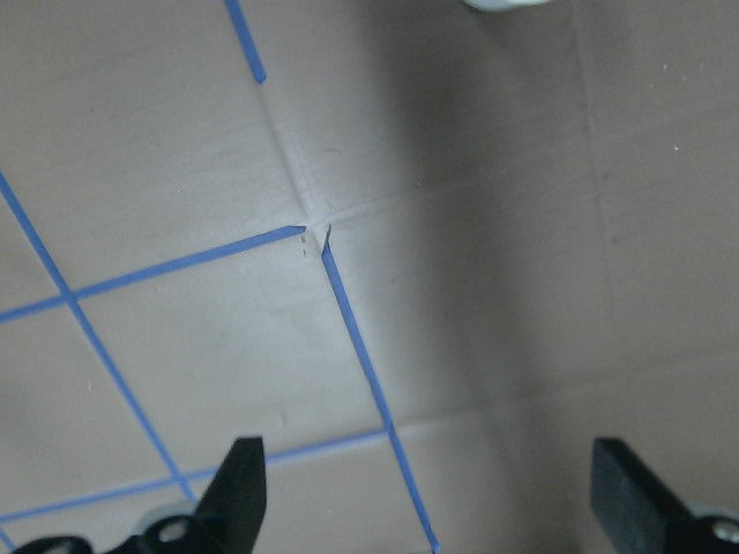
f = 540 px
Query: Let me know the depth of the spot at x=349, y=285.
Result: Estimated at 47.3 cm.
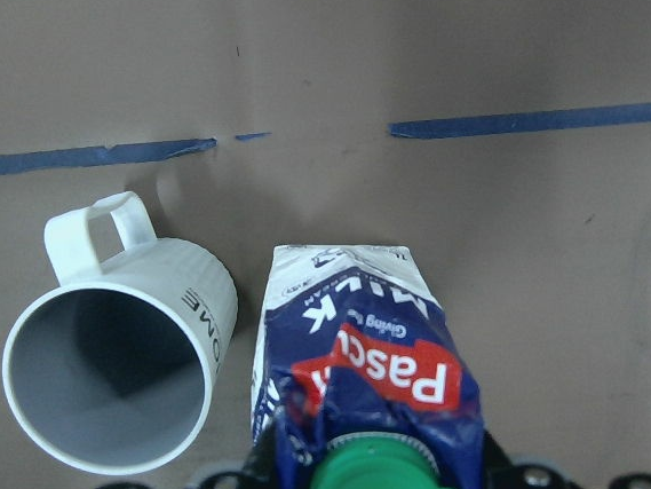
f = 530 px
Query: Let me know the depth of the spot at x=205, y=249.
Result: Estimated at 29.7 cm.
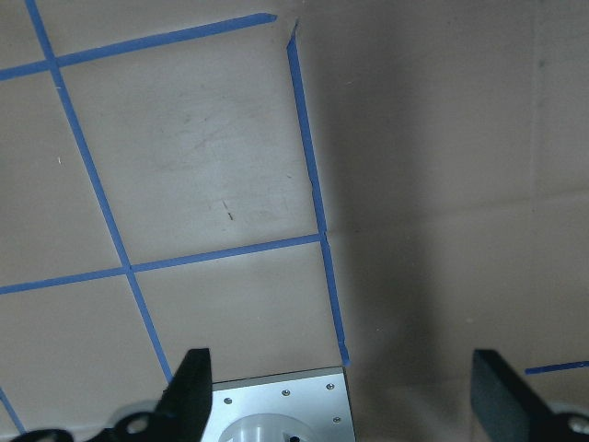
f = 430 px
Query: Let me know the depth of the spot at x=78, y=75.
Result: Estimated at 43.7 cm.
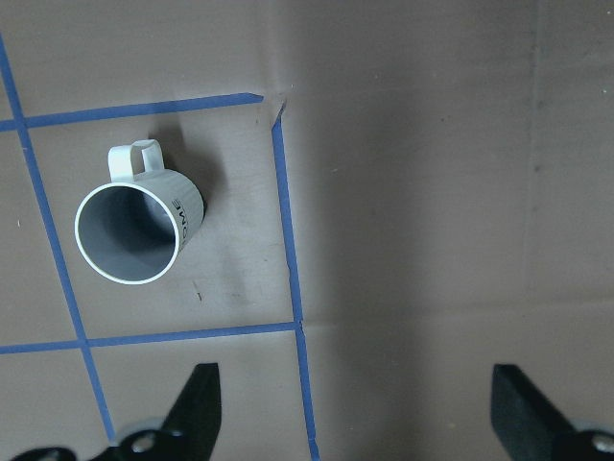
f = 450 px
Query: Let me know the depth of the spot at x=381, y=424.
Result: Estimated at 52.8 cm.
